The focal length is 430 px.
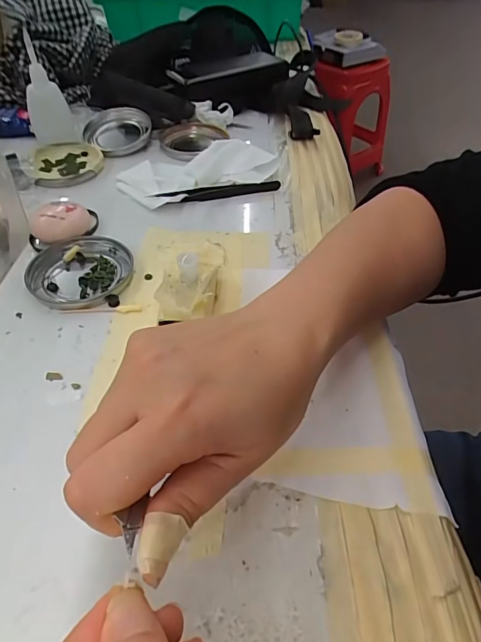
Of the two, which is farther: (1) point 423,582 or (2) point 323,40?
(2) point 323,40

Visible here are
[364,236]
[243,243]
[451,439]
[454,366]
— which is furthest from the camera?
[454,366]

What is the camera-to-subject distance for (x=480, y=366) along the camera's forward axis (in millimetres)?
1200

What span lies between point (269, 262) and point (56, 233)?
6.98 inches

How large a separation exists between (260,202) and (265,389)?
0.963 feet

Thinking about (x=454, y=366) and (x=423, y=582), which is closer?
(x=423, y=582)

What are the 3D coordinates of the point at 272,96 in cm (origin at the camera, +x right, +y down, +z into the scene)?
(4.1, -28.2, 54.4)

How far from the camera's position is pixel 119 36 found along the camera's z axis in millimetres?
725

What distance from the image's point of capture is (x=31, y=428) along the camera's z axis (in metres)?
0.249

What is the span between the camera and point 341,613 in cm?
18.8

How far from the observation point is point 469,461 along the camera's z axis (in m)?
0.412

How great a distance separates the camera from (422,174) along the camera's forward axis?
0.329 metres

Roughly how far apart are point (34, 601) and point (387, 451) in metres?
0.187

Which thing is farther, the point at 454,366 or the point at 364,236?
the point at 454,366

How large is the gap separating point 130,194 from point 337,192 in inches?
7.99

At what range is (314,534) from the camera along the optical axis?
21.2 centimetres

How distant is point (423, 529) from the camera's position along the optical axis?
0.209 meters

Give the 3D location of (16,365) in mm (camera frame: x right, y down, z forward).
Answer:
(-146, 29, 281)

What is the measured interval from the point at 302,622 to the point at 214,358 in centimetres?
12.2

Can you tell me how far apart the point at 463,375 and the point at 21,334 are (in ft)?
3.950

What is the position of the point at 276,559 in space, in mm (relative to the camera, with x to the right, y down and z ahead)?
(17, 113, 205)

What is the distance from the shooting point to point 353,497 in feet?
0.729

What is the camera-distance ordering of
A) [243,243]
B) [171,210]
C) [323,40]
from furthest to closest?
[323,40] → [171,210] → [243,243]
